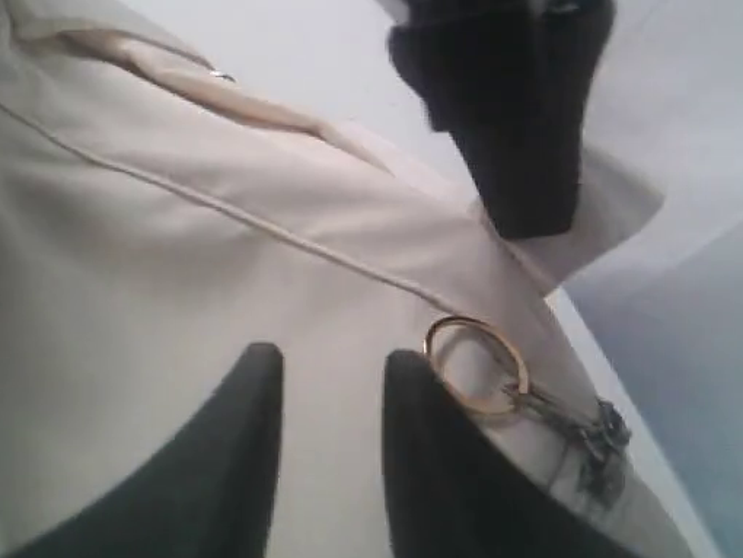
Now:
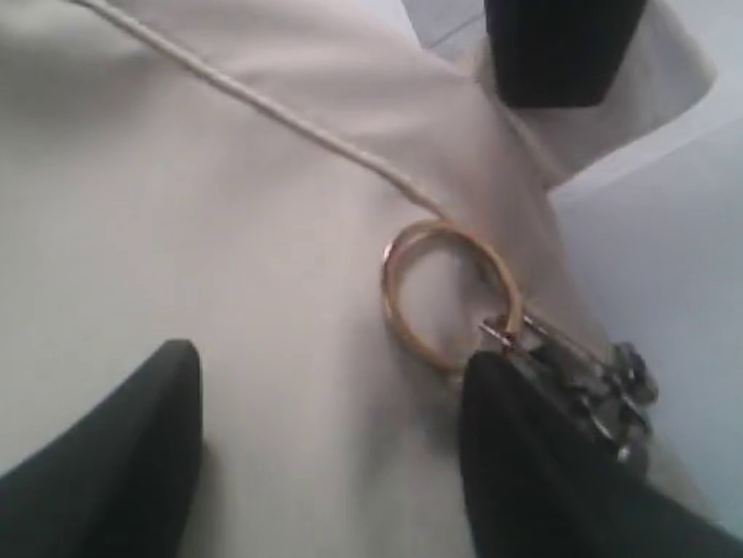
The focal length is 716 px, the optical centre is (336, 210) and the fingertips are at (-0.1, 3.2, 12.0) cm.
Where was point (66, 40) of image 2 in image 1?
[197, 231]
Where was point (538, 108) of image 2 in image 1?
[526, 238]
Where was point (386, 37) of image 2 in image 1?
[416, 198]
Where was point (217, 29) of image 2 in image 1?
[297, 210]
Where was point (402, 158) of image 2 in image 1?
[430, 281]
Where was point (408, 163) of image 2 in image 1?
[435, 285]
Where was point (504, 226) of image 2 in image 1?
[509, 324]
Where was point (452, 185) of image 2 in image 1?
[468, 298]
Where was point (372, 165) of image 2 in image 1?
[409, 288]
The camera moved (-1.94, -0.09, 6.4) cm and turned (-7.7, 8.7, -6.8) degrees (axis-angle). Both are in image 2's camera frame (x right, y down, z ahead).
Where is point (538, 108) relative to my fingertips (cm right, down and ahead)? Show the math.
In image 1: (526, 238)
Lens distortion: small
Without the rotation = (526, 238) rotated by (7.7, -8.7, 6.8) degrees = (415, 158)
Parallax in x = 415 - 538 = -123 px
Pixels from centre = 415 - 336 = 79 px
Depth = (focal length * move right - pixels from centre * move ahead) / parallax = (716 * (-1.94) - 79 * 6.4) / (-123) = (-1389.04 - 505.6) / (-123) = -1894.64 / (-123) = 15.4 cm
Right of the camera = (x - centre x) * depth / focal length = (538 - 336) * 15.4 / 716 = 4.3 cm
Down from the camera = (y - centre y) * depth / focal length = (108 - 210) * 15.4 / 716 = -2.2 cm
From the fingertips = (right, down, depth) - fingertips = (4.3, -2.2, 15.4) - (-0.1, 3.2, 12.0) = (4.4, -5.4, 3.4) cm
Between the fingers? no
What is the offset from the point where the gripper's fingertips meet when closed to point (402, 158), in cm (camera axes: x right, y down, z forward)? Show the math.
In image 1: (430, 281)
Lens distortion: small
Without the rotation = (430, 281) rotated by (7.7, -8.7, 6.8) degrees = (317, 188)
Parallax in x = 317 - 402 = -85 px
Pixels from centre = 317 - 336 = -19 px
Depth = (focal length * move right - pixels from centre * move ahead) / parallax = (716 * (-1.94) - (-19) * 6.4) / (-85) = (-1389.04 - (-121.6)) / (-85) = -1267.44 / (-85) = 14.9 cm
Right of the camera = (x - centre x) * depth / focal length = (402 - 336) * 14.9 / 716 = 1.4 cm
Down from the camera = (y - centre y) * depth / focal length = (158 - 210) * 14.9 / 716 = -1.1 cm
From the fingertips = (right, down, depth) - fingertips = (1.4, -1.1, 14.9) - (-0.1, 3.2, 12.0) = (1.5, -4.3, 2.9) cm
Between the fingers? no
